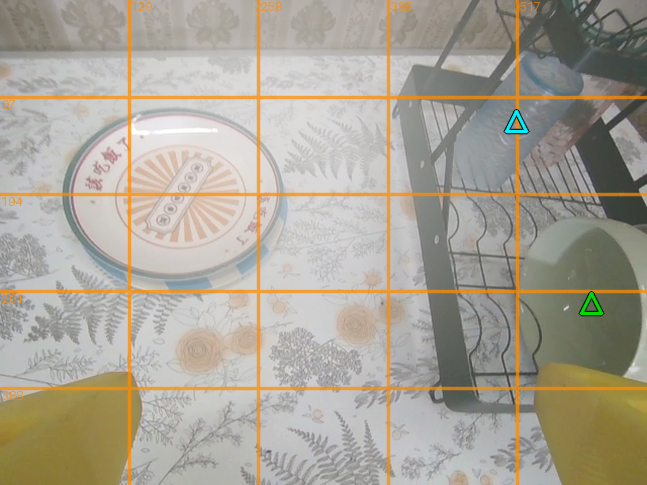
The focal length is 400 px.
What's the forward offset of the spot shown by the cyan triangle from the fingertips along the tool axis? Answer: 35.2 cm
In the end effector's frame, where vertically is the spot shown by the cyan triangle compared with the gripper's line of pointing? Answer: up 0.8 cm
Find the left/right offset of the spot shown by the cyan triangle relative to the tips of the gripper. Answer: right 19.3 cm
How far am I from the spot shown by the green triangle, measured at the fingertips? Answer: 37.1 cm
